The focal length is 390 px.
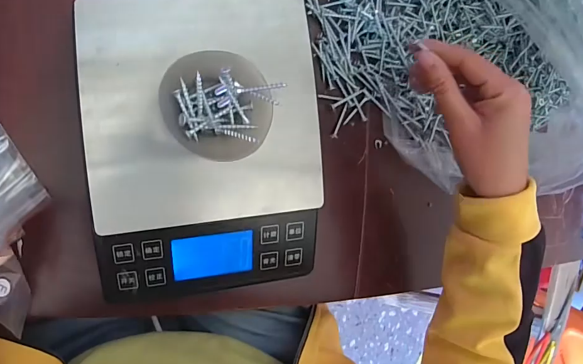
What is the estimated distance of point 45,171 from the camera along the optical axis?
0.765 ft

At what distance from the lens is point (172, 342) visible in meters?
0.28

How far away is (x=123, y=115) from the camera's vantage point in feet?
0.73

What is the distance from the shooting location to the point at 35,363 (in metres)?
0.25

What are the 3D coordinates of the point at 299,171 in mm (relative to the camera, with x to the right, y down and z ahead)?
(6, -7, 273)

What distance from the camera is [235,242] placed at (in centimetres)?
27.5

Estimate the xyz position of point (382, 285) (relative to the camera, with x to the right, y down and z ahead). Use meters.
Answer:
(0.092, 0.096, 0.360)

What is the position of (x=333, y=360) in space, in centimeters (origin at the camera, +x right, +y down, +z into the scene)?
(4.6, 16.4, 33.5)

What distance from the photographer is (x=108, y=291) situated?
0.25 meters

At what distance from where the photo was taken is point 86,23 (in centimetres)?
20.7

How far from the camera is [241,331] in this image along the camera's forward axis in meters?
0.34

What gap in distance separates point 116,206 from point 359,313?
88.4 cm

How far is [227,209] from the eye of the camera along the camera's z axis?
0.26m

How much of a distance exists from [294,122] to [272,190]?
1.97 inches

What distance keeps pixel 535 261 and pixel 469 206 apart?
7.0cm
